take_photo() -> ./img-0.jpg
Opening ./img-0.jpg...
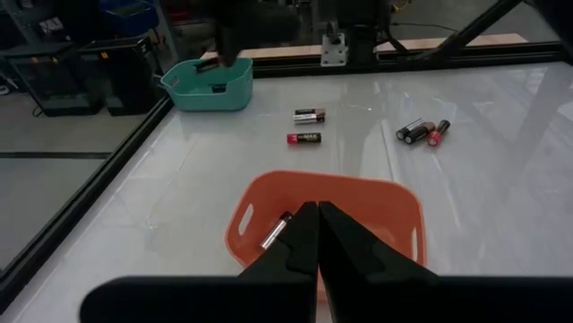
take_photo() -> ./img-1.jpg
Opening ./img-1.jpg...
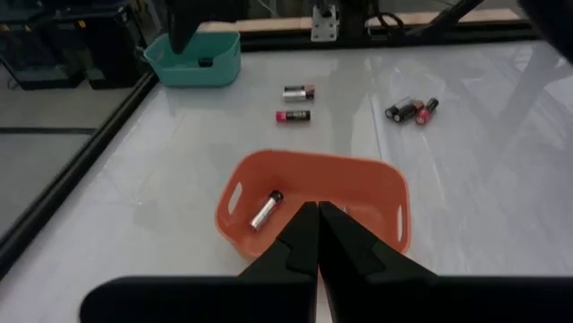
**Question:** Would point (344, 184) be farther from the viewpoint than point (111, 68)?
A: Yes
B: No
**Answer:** B

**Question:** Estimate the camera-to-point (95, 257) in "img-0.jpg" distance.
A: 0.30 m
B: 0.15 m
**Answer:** A

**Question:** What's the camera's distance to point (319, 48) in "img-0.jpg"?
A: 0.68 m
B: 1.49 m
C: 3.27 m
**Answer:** A

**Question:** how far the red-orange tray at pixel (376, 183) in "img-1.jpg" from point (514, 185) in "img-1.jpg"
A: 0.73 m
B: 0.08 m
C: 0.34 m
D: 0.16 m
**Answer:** D

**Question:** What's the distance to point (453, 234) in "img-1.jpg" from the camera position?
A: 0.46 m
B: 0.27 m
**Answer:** B

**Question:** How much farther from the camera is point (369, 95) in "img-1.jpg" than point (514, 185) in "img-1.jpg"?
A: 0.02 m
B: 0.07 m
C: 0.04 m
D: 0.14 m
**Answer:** D

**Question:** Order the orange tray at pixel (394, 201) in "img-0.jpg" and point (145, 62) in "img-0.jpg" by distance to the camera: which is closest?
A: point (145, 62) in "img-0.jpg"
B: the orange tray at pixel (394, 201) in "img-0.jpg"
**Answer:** B

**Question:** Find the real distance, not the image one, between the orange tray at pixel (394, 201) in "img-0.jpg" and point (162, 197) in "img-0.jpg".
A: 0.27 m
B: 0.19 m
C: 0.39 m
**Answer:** A

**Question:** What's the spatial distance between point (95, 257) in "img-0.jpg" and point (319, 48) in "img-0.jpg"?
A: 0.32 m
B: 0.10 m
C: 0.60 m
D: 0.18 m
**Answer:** C

